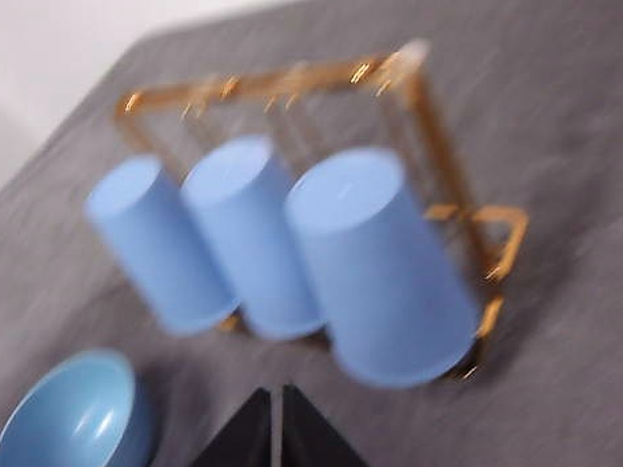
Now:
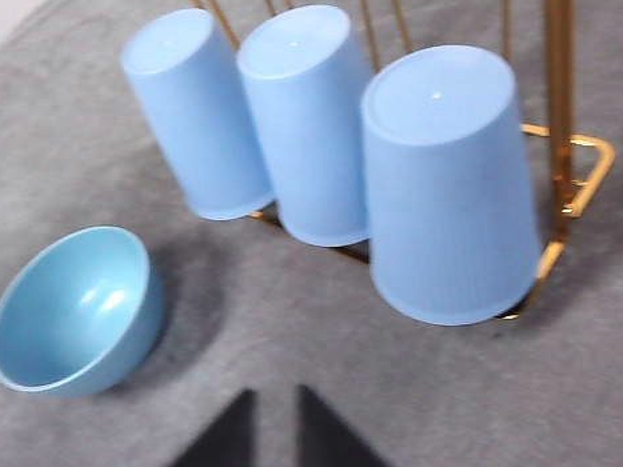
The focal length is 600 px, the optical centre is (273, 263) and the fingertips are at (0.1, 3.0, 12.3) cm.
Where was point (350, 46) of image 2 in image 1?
[273, 165]
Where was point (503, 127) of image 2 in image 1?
[402, 204]
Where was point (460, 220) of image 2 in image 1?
[392, 286]
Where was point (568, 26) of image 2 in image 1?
[436, 126]
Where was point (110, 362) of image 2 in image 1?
out of view
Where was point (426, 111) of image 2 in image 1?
[339, 203]
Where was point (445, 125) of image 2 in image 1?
[355, 210]
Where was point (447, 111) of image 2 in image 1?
[356, 200]
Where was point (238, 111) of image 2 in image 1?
[192, 237]
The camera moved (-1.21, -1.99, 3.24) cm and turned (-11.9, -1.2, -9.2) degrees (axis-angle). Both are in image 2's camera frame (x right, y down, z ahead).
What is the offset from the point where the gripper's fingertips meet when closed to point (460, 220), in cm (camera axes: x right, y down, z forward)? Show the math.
In image 1: (392, 286)
Lens distortion: small
Corrected for the turn = (392, 286) rotated by (11.9, 1.2, 9.2) degrees = (411, 181)
Parallax in x = 411 - 460 = -49 px
Pixels from centre = 411 - 273 = 138 px
Depth = (focal length * move right - pixels from centre * move ahead) / parallax = (600 * (-1.21) - 138 * 3.24) / (-49) = (-726 - 447.12) / (-49) = -1173.12 / (-49) = 23.9 cm
Right of the camera = (x - centre x) * depth / focal length = (460 - 273) * 23.9 / 600 = 7.4 cm
Down from the camera = (y - centre y) * depth / focal length = (220 - 263) * 23.9 / 600 = -1.7 cm
Offset = (right, down, depth) - fingertips = (7.4, -1.7, 23.9) - (0.1, 3.0, 12.3) = (7.3, -4.7, 11.6) cm
Between the fingers? no
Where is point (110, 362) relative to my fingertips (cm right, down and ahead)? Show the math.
In image 1: out of view, so can't triangulate
Estimated depth: about 36.4 cm
Right of the camera = (x - centre x) * depth / focal length = (110 - 273) * 36.4 / 600 = -9.9 cm
Down from the camera = (y - centre y) * depth / focal length = (362 - 263) * 36.4 / 600 = 6.0 cm
Offset = (right, down, depth) - fingertips = (-9.9, 6.0, 36.4) - (0.1, 3.0, 12.3) = (-10.0, 3.0, 24.1) cm
Between the fingers? no
